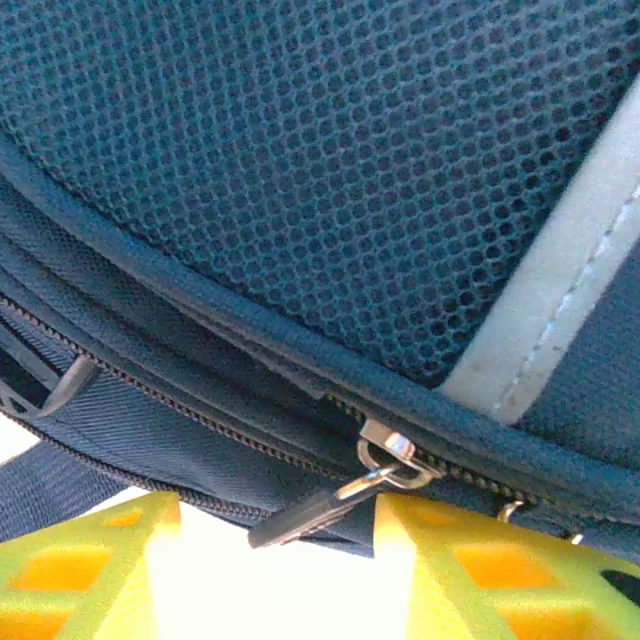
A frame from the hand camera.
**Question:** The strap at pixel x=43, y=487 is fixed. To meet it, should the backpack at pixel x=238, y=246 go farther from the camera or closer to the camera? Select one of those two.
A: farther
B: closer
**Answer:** A

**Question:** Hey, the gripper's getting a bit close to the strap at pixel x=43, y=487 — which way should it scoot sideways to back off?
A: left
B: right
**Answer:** B

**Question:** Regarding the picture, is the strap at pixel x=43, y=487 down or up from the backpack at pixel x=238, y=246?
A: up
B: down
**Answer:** B

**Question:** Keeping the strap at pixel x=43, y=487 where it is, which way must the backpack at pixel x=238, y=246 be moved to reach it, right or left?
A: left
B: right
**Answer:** A

